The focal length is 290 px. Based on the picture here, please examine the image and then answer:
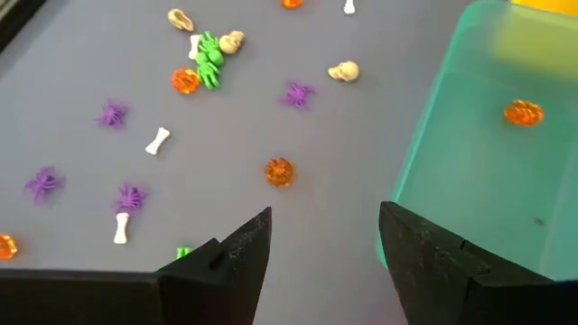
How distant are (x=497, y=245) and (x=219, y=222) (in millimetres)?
210

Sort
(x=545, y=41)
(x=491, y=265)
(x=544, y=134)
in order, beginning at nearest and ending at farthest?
(x=491, y=265) < (x=545, y=41) < (x=544, y=134)

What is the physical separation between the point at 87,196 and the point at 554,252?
37.1cm

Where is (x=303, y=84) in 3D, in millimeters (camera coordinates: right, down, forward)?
(11, -72, 260)

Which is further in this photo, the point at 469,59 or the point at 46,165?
the point at 46,165

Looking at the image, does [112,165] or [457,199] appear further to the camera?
[112,165]

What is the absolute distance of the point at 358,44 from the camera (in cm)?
26.4

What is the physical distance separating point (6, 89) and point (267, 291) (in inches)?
13.03

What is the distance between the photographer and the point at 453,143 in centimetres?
23.3

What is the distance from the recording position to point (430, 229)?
0.079 metres

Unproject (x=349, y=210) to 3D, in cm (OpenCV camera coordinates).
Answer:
(4.6, 3.5, 22.9)

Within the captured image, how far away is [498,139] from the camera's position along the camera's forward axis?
0.230 meters

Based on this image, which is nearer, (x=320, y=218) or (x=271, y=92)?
(x=320, y=218)

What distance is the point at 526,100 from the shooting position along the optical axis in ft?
0.744

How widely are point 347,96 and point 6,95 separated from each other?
34.0 centimetres

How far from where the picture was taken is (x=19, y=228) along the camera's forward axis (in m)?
0.257

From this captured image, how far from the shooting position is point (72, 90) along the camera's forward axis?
286 mm

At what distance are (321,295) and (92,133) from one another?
0.824 feet

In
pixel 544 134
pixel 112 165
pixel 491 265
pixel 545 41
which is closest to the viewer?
pixel 491 265

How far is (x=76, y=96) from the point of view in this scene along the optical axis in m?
0.284

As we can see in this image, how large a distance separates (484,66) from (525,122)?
54 millimetres

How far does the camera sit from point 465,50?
22.4 centimetres

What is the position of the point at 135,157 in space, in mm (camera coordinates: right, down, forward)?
(-139, -7, 260)
